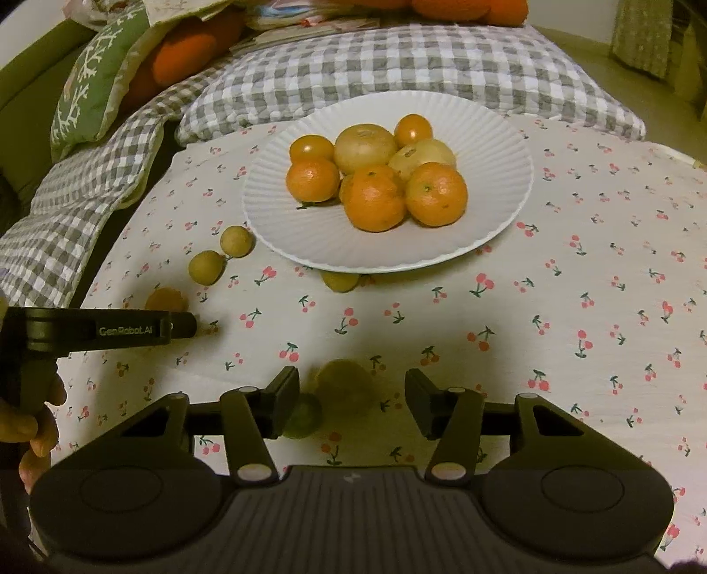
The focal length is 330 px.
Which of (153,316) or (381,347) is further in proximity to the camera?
(381,347)

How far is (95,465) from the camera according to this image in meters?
0.05

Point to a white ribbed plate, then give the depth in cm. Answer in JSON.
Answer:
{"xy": [490, 146], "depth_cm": 20.8}

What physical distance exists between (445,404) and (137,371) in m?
0.23

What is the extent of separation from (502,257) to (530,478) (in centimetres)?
17.2

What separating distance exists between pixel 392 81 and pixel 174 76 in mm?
405

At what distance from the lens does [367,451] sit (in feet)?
0.51

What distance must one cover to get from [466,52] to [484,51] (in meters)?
0.02

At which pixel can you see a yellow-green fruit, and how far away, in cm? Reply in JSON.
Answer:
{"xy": [345, 389], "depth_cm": 15.7}

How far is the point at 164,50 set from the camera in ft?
1.22

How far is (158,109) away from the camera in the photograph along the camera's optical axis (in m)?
0.36

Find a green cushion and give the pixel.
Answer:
(95, 84)

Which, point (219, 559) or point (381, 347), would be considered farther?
point (381, 347)

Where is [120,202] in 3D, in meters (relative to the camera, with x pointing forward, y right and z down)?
(0.314, -0.278, -0.118)

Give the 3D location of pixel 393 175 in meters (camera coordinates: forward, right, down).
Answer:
(0.186, 0.025, -0.074)

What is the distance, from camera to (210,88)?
0.34 metres

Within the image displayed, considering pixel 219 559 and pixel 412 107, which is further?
pixel 412 107

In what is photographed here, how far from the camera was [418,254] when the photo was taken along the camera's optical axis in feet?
0.54

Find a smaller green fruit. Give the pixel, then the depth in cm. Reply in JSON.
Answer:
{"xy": [305, 415], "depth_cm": 15.3}

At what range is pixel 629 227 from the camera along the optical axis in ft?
0.62

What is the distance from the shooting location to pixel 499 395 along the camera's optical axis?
15.5 centimetres
